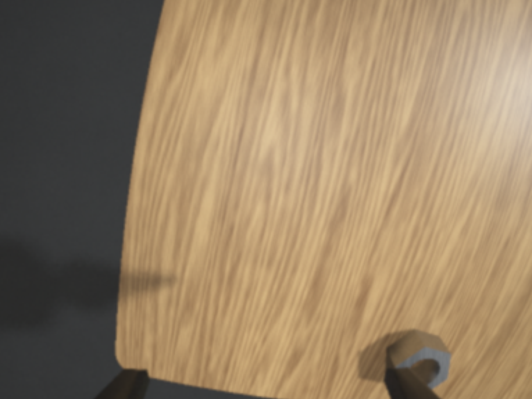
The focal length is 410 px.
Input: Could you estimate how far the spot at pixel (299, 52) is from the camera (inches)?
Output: About 6.0 inches.
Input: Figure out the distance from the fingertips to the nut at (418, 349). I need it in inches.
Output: My estimate: 4.4 inches.
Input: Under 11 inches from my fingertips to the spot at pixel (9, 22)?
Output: yes
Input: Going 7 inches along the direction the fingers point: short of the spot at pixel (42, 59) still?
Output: no
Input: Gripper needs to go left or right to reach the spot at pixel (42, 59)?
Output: Looks like left.
